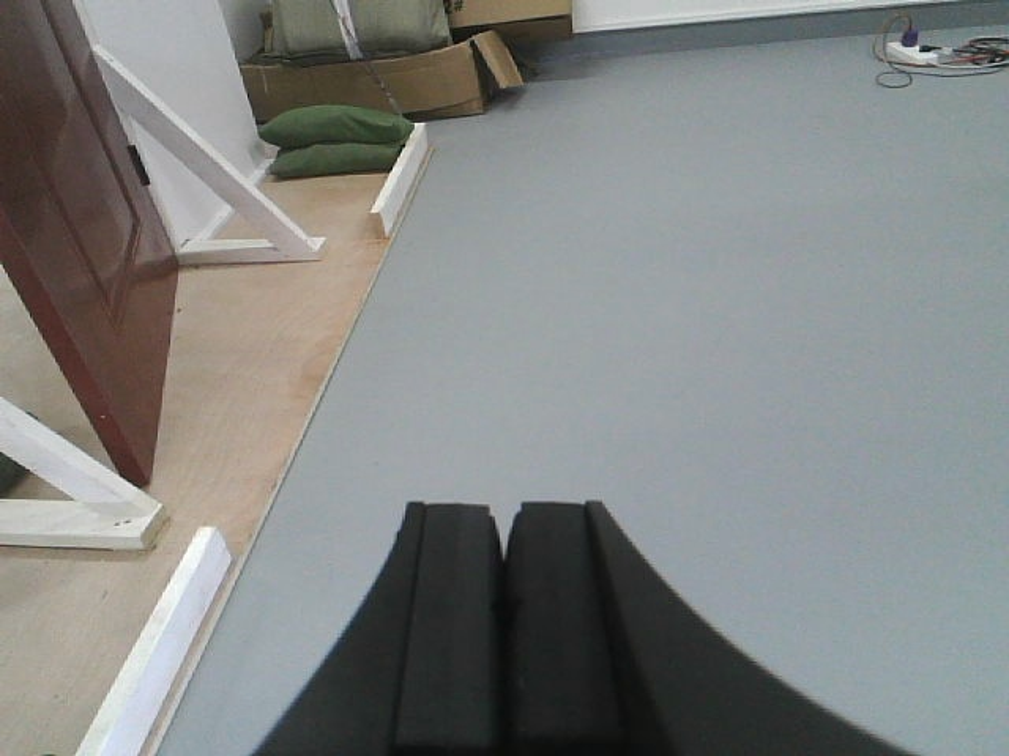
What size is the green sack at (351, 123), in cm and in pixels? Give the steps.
Actual size ≈ 47.4 cm
Endpoints: (260, 127), (408, 122)
Size in the image = sqrt((408 - 260)^2 + (127 - 122)^2) = 148 px
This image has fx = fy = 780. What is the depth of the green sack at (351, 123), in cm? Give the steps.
Distance = focal length * actual size / size in the image = 780 * 47.4 / 148 = 249.8 cm
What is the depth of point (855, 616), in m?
1.08
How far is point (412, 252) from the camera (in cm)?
209.7
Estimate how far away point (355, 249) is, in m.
2.12
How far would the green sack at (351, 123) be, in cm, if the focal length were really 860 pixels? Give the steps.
Distance = focal length * actual size / size in the image = 860 * 47.4 / 148 = 275.4 cm
